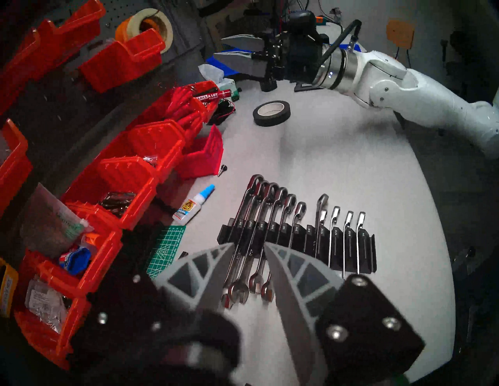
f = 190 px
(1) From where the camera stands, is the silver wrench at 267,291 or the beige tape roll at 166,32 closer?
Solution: The nearer one is the silver wrench.
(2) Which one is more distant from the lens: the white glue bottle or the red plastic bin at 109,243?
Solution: That's the white glue bottle.
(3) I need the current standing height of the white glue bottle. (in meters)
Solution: It's 0.022 m tall.
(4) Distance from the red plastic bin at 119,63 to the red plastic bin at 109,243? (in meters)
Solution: About 0.306 m.
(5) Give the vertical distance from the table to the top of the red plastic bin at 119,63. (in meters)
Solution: It reaches 0.310 m.
